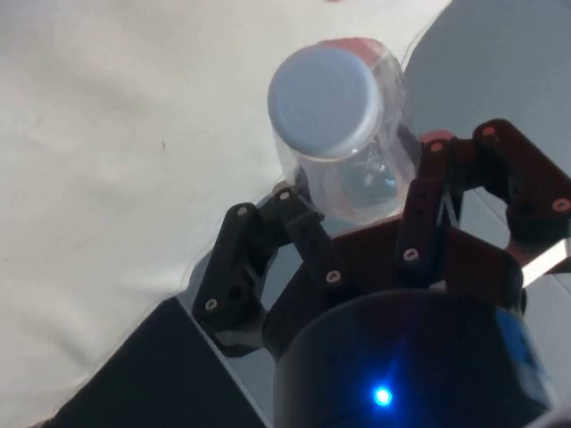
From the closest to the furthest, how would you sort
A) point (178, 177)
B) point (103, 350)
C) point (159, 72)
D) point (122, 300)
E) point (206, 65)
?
point (159, 72)
point (206, 65)
point (178, 177)
point (122, 300)
point (103, 350)

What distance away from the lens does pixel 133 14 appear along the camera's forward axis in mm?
327

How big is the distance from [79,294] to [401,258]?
0.539m

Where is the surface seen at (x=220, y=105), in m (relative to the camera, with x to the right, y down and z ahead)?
(-0.058, -0.103, 0.475)

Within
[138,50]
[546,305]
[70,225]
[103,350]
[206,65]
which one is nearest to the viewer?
[138,50]

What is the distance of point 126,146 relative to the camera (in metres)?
0.432

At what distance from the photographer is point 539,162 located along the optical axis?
0.530 feet

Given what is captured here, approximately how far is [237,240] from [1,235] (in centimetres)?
31.7

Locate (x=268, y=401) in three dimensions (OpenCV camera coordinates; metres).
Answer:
(-0.048, 0.461, 1.410)

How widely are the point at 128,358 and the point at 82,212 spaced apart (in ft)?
2.929

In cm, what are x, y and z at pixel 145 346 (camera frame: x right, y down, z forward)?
(-34.7, 30.1, 133.5)

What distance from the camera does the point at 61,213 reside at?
0.450 m

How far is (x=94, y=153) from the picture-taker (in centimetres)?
41.2

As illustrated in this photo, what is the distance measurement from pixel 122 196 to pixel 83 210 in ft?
0.123

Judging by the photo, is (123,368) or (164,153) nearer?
(164,153)

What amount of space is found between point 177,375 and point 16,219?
3.268 feet

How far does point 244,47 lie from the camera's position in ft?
1.410

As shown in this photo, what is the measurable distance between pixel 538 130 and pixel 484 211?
0.223 m

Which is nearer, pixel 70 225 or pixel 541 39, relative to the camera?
pixel 70 225

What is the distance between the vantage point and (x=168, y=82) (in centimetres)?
40.1

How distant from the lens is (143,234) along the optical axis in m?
0.586

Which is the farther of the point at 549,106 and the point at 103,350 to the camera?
the point at 549,106

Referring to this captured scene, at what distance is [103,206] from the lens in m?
0.484
